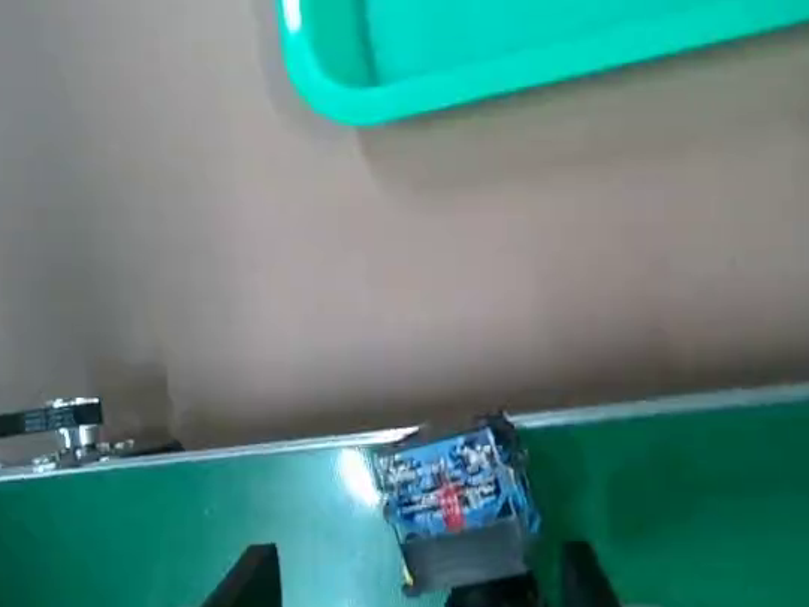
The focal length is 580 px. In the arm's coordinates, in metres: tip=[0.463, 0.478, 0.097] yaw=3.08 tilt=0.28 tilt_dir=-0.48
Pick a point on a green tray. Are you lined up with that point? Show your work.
Green tray: pixel (373, 57)
Going straight down, the gripper lands at: (424, 555)
Gap right in the picture ~ -0.052 m
Gap up in the picture ~ 0.185 m
Picture right, in the arm's axes = (cos(yaw), sin(yaw)) = (cos(3.08), sin(3.08)) = (-0.998, 0.062)
Picture up, in the arm's axes = (-sin(yaw), cos(yaw)) = (-0.062, -0.998)
Move = gap right * picture right + gap up * picture up = -0.052 * (-0.998, 0.062) + 0.185 * (-0.062, -0.998) = (0.040, -0.188) m
Target = tip + move = (0.463, 0.478) + (0.040, -0.188) = (0.503, 0.290) m
Length of the move = sqrt(0.040**2 + (-0.188)**2) = 0.192 m
Lined up (within 0.02 m)? 0.192 >= 0.02, so no
